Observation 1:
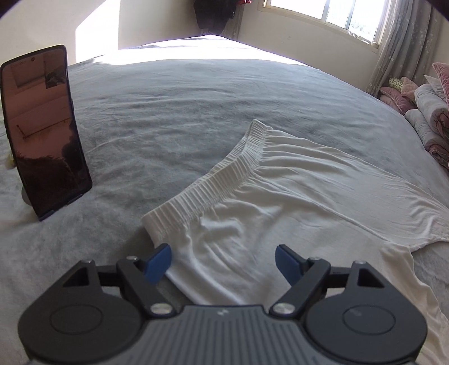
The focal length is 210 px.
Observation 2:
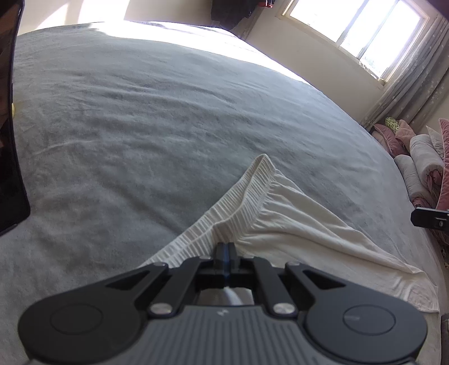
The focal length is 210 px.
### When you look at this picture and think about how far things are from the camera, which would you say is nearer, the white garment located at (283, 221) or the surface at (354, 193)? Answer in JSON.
{"answer": "white garment located at (283, 221)"}

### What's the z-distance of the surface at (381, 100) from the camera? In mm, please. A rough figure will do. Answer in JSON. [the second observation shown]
{"answer_mm": 1534}

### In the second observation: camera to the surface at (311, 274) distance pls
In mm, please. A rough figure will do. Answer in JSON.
{"answer_mm": 83}

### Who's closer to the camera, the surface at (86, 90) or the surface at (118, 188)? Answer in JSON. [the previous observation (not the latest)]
{"answer": "surface at (118, 188)"}

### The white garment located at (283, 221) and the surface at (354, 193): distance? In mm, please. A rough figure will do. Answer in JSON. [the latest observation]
{"answer_mm": 263}

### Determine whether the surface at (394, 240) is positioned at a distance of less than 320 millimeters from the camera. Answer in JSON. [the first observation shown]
{"answer": true}

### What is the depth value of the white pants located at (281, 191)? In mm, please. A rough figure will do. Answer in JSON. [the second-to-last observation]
{"answer_mm": 223}

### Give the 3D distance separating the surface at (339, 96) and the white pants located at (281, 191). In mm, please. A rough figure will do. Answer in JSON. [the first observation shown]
{"answer_mm": 723}

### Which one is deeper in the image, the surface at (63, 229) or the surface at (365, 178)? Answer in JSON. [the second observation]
{"answer": "surface at (365, 178)"}

